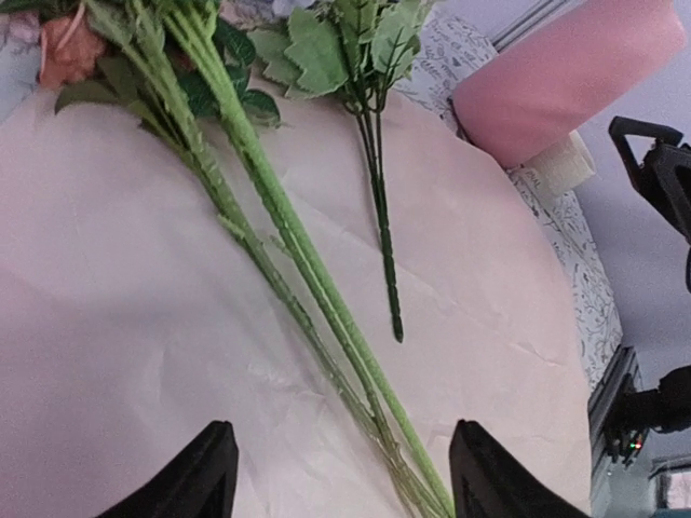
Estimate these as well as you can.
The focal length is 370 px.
Which is nearer in depth, the spot at <126, 93> or the spot at <570, 167>?
Answer:
spot at <126, 93>
what depth is the spot at <636, 133> at
(Unit: millimeters) Roughly is fine.
Answer:
209
Distance of the spot at <561, 157> from the lens in millimeters? Roughly is fine.
Answer:
416
depth of the spot at <567, 108>
(Unit: millimeters) Roughly is fine.
Answer:
304
What's the camera's distance to the spot at <614, 203> in millimeters? Roughly is fine.
Answer:
590
